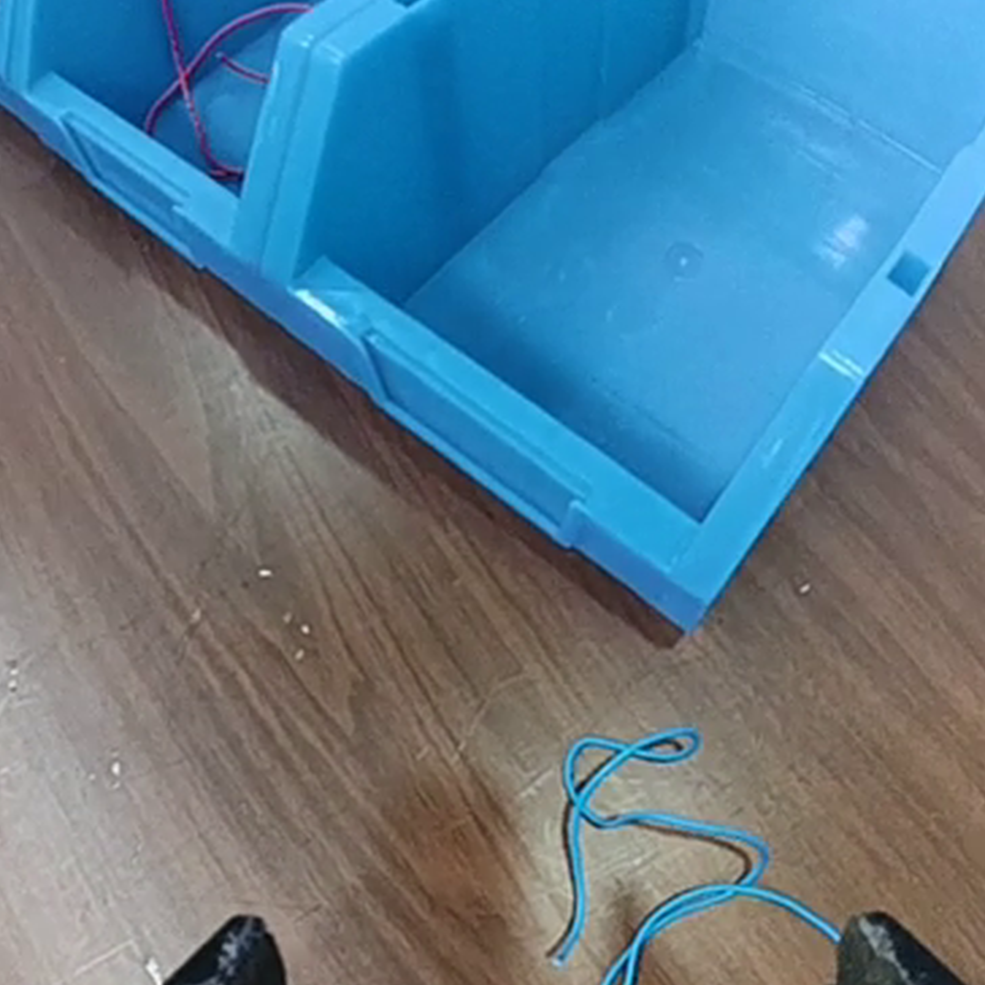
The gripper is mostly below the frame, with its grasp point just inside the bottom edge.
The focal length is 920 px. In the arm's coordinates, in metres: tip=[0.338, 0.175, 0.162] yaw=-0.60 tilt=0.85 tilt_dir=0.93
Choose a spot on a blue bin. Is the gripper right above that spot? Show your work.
Blue bin: pixel (618, 171)
Spot straight below the gripper: (538, 925)
Offset right in the picture ≈ 0.032 m
Offset up in the picture ≈ 0.252 m
Picture right, in the arm's axes = (cos(yaw), sin(yaw)) = (cos(-0.60), sin(-0.60)) = (0.825, -0.565)
Picture up, in the arm's axes = (-sin(yaw), cos(yaw)) = (0.565, 0.825)
Move = offset right × picture right + offset up × picture up = 0.032 × (0.825, -0.565) + 0.252 × (0.565, 0.825) = (0.169, 0.190) m
New position = tip + move = (0.338, 0.175) + (0.169, 0.190) = (0.507, 0.365) m
Length of the move = √(0.169² + 0.190²) = 0.254 m
Lined up (within 0.02 m)? 0.254 ≥ 0.02, so no
